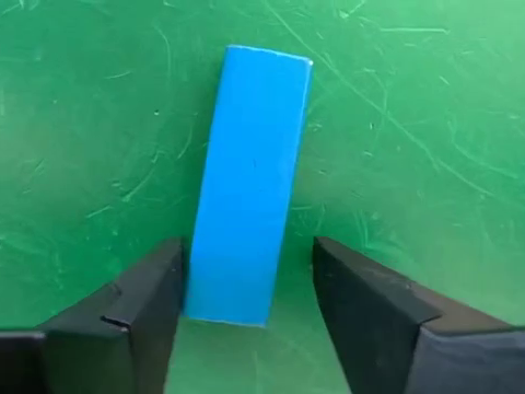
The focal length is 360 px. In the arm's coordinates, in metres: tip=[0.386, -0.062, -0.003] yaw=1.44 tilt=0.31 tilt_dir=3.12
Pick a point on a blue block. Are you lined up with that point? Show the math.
Blue block: pixel (251, 180)
Spot straight below the gripper: (255, 254)
Offset right in the image ≈ -0.002 m
Offset up in the image ≈ 0.023 m
Image right, in the arm's axes = (cos(yaw), sin(yaw)) = (cos(1.44), sin(1.44)) = (0.130, 0.991)
Image up, in the arm's axes = (-sin(yaw), cos(yaw)) = (-0.991, 0.130)
Move = offset right · image right + offset up · image up = -0.002 · (0.130, 0.991) + 0.023 · (-0.991, 0.130) = (-0.023, 0.001) m
Goal = tip + move = (0.386, -0.062) + (-0.023, 0.001) = (0.363, -0.061) m
Distance to move = √((-0.023)² + 0.001²) = 0.023 m
Lined up (within 0.02 m)? 0.023 ≥ 0.02, so no
